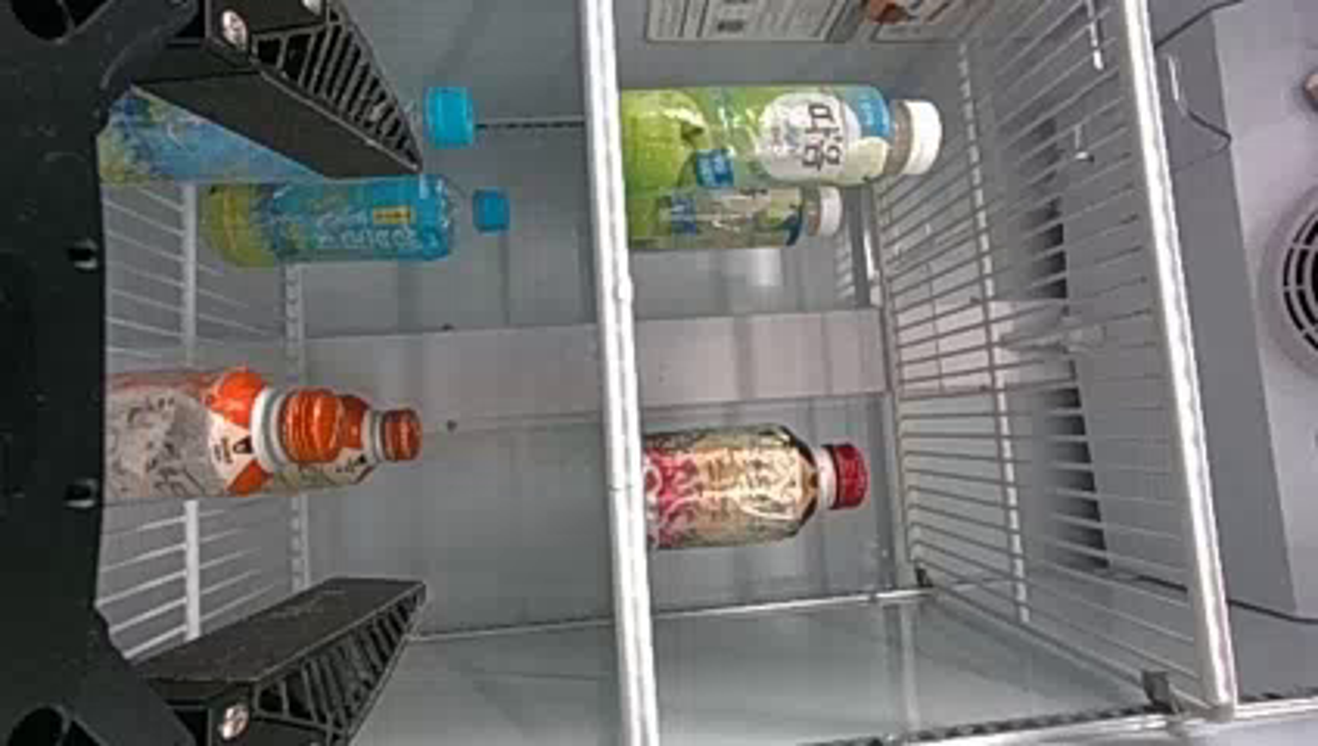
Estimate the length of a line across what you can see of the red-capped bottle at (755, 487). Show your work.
Actual size ≈ 6.2 cm
Opposite edges: (752, 426), (759, 541)
Size in the image = √((759 - 752)² + (541 - 426)²) = 115 px
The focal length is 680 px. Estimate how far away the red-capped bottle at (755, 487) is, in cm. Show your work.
Distance from the camera = focal length × actual size / size in the image = 680 × 6.2 / 115 = 36.7 cm
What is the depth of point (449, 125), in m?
0.362
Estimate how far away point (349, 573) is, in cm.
62.4
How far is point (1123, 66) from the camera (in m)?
0.355
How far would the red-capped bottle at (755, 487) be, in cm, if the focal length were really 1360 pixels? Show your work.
Distance from the camera = focal length × actual size / size in the image = 1360 × 6.2 / 115 = 73.3 cm
